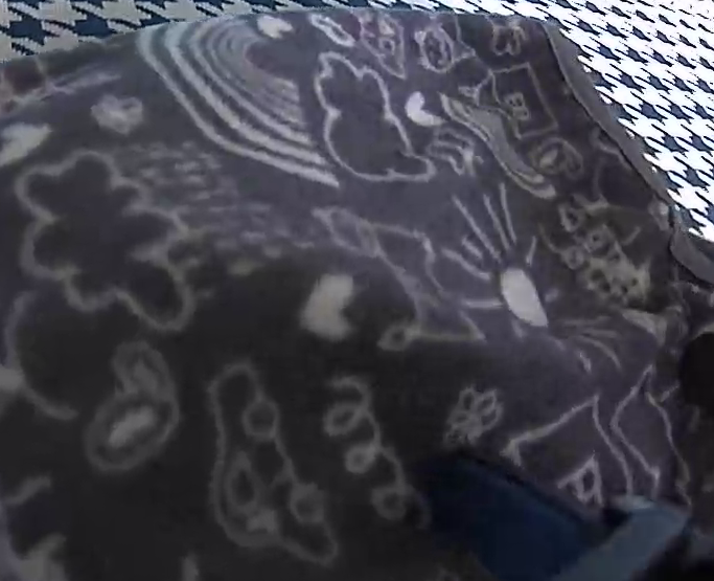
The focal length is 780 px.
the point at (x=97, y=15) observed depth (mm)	267
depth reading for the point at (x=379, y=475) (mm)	128
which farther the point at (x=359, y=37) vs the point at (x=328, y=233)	point at (x=359, y=37)
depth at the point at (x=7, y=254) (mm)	122
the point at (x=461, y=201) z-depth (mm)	185
